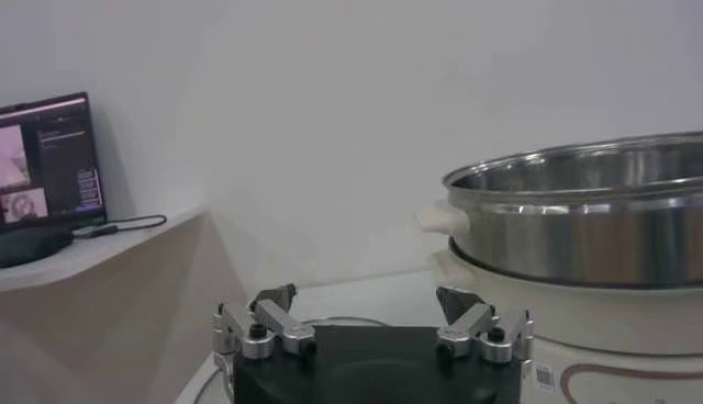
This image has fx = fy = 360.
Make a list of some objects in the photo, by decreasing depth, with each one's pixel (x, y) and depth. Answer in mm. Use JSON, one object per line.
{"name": "black laptop", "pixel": [51, 181], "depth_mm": 718}
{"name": "black cable", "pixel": [110, 227], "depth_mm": 581}
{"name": "white electric cooker", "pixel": [601, 243], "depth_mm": 256}
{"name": "stainless steel steamer pot", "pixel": [626, 213], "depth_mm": 247}

